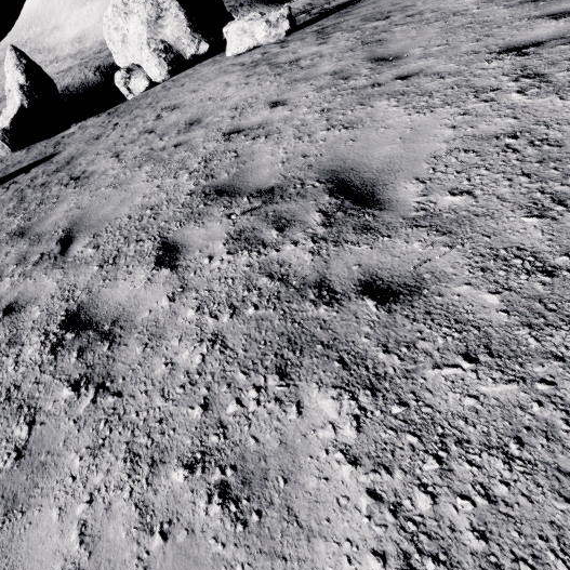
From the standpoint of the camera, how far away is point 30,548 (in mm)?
1828

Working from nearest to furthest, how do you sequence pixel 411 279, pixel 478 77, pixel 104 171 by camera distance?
pixel 411 279
pixel 478 77
pixel 104 171

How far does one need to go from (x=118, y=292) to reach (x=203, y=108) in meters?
6.52

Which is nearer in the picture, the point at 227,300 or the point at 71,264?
the point at 227,300

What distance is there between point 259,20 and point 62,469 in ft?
53.3

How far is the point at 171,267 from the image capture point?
3.37 metres

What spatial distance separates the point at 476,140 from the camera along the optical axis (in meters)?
3.09

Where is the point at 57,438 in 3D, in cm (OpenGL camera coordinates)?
(-149, -101, -230)

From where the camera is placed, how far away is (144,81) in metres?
20.8

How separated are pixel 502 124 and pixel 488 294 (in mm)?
2069

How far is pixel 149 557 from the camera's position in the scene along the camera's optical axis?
1.59 metres

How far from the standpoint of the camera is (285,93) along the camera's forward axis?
6598 millimetres

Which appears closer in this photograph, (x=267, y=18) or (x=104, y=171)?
(x=104, y=171)

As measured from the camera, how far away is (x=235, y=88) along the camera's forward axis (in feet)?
28.8

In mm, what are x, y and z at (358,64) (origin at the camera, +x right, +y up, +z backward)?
(1327, 3956, -6239)

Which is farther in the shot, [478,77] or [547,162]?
[478,77]

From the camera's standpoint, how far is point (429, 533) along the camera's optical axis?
1.30 m

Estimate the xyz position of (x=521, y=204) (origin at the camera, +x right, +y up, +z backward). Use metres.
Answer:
(1.63, 0.55, -2.34)

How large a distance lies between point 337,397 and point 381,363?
0.30 meters

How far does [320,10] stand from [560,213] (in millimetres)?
21307

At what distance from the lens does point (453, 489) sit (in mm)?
1365

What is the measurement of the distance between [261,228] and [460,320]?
6.58ft

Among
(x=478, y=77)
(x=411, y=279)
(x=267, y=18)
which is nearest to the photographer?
(x=411, y=279)
